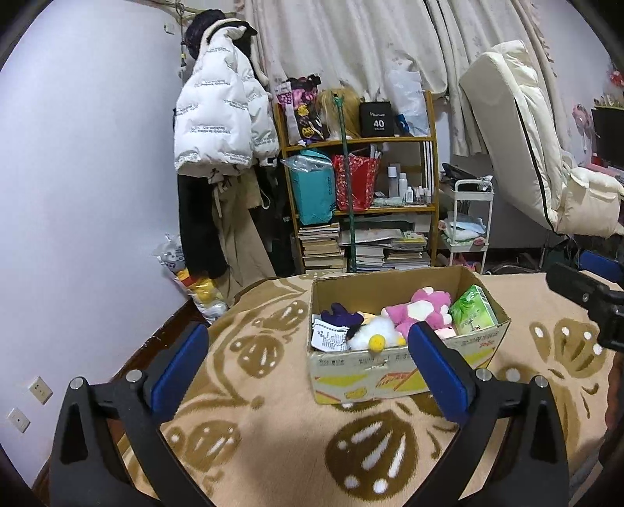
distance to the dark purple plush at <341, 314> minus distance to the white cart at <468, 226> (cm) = -60.8
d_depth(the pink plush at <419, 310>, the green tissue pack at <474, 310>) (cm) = 6.0
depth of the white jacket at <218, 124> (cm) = 68.2
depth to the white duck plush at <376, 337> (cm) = 20.6
